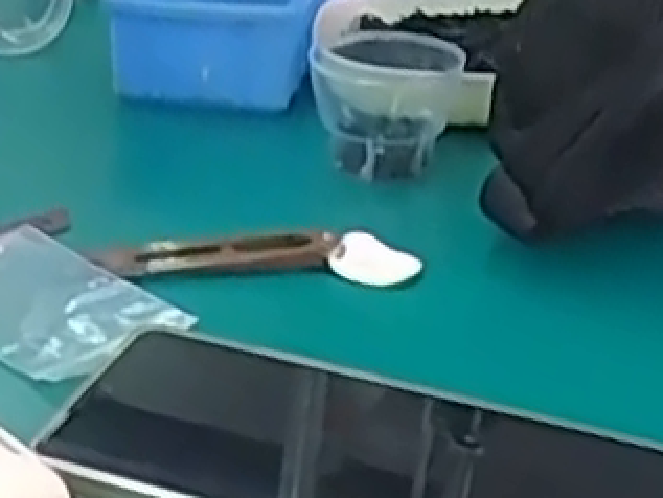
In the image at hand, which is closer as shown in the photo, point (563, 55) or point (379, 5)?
point (563, 55)

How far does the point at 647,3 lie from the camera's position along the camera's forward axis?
18.80 inches

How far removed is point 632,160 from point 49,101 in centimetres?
32.5

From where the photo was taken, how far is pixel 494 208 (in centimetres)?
48.8

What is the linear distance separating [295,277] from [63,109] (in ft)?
0.828

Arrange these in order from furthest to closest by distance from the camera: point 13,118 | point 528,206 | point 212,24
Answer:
point 13,118, point 212,24, point 528,206

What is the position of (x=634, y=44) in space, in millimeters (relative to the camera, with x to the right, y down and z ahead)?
(104, -70, 468)

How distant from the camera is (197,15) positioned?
0.611 meters

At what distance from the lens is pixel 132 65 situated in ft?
2.058

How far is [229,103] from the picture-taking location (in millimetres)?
631

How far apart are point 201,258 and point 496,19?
0.995ft

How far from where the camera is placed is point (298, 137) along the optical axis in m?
0.632

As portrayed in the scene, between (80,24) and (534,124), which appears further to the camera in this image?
(80,24)

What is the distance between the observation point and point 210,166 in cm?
65.1

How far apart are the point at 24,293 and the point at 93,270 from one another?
0.086 feet

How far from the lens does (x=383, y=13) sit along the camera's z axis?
72.0 cm

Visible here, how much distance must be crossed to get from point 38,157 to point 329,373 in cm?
32.3

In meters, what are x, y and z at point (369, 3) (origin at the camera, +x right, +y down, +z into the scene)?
(0.020, -0.132, 0.719)

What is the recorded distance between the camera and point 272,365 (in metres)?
0.405

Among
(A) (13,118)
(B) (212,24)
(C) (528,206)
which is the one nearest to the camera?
(C) (528,206)

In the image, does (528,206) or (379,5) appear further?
(379,5)

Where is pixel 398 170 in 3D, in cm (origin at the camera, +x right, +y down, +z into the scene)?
(2.8, -3.3, 56.7)

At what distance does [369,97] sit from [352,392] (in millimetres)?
230
